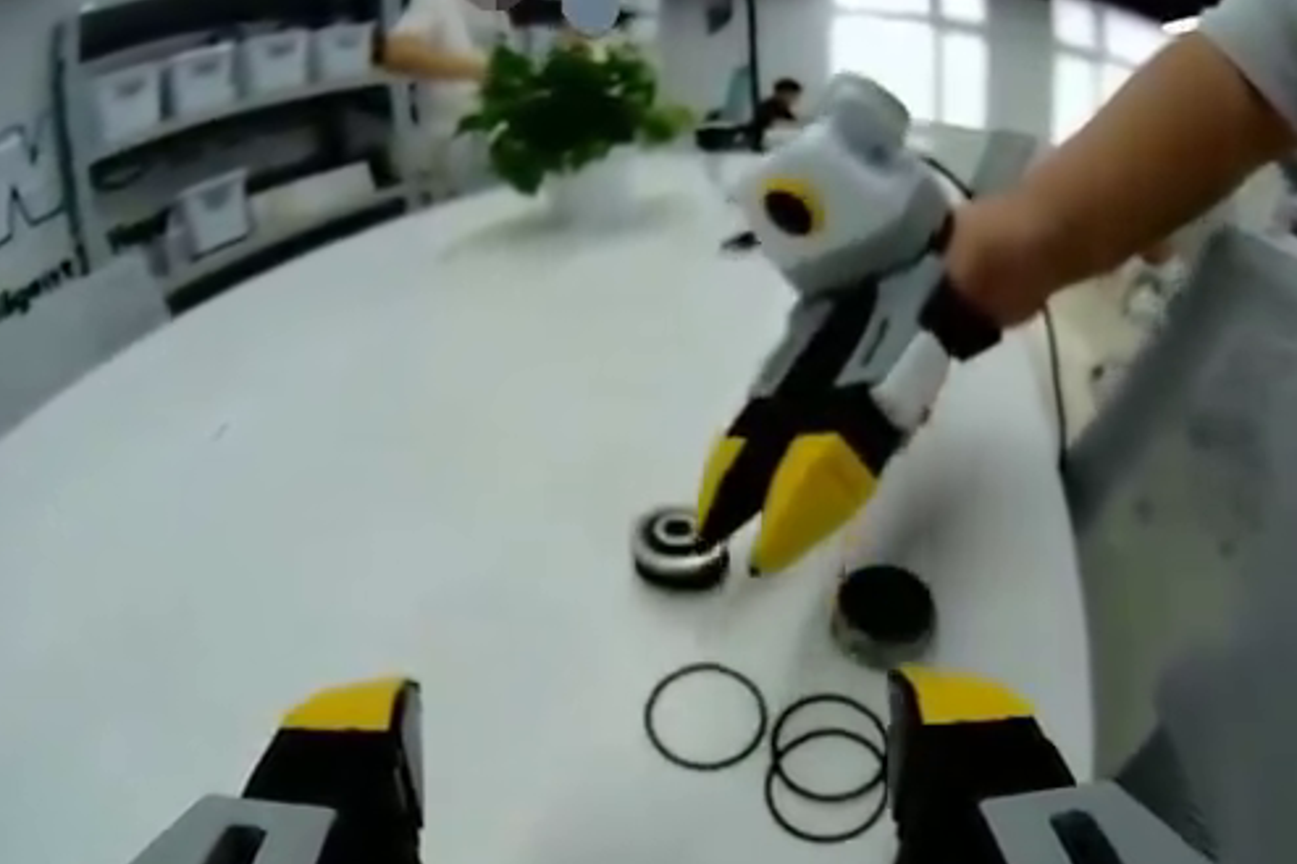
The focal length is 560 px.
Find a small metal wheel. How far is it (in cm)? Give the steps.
Position in the image: (668, 555)
Endpoints: (631, 548), (725, 548)
Size in pixels = 725 − 631 = 94 px
True size ≈ 4.0 cm
Depth = focal length × true size / size in pixels = 560 × 4.0 / 94 = 23.8 cm
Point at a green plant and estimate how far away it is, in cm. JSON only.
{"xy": [557, 114], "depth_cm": 70.8}
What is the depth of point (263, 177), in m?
1.975
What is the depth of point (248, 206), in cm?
174.9
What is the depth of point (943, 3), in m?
3.154
